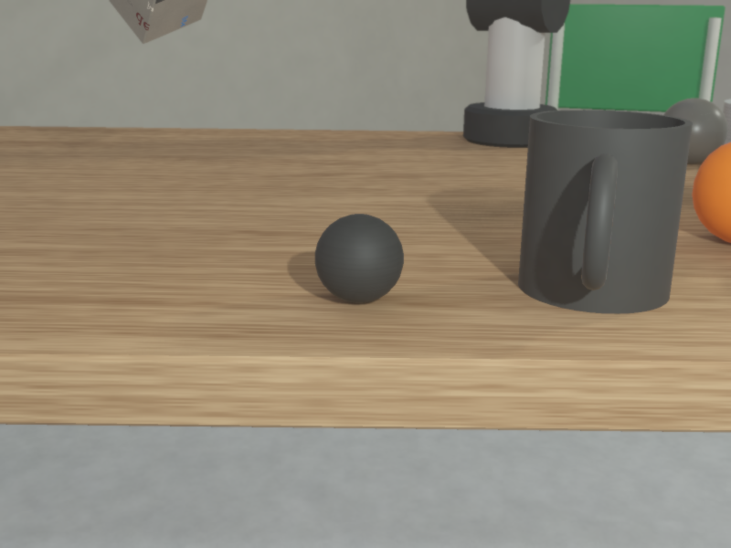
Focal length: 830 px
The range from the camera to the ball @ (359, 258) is 35.0 cm.
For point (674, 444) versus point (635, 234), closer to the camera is point (635, 234).
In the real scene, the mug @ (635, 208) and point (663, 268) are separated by 3.5 cm, point to point.
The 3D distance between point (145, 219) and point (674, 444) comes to 143.8 cm.
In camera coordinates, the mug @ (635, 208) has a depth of 35.0 cm.
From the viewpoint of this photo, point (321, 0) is 399.7 cm away.
